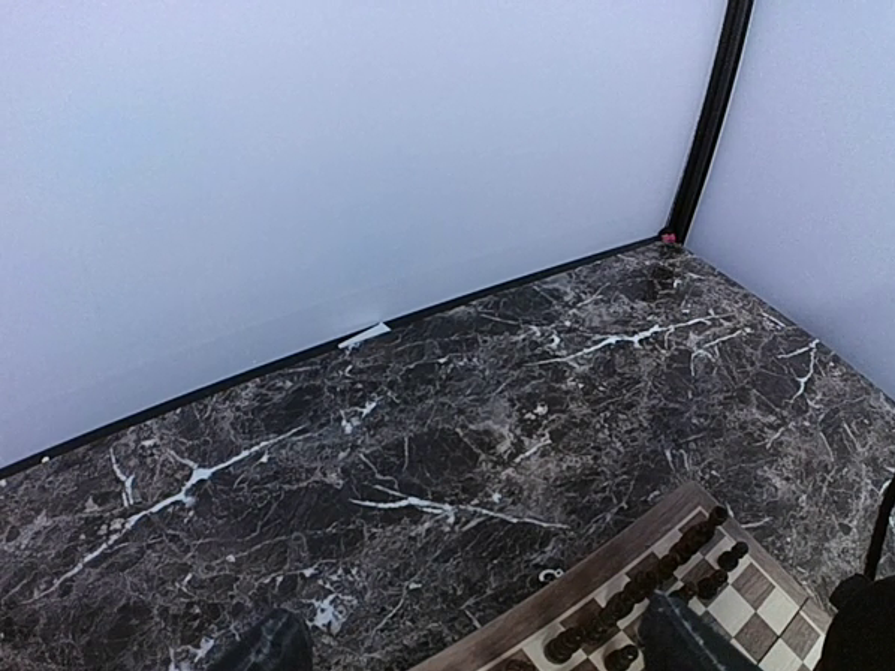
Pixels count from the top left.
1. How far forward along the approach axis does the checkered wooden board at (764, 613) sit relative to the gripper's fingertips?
14.0 centimetres
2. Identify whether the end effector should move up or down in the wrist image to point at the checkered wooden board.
down
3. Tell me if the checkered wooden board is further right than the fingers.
yep
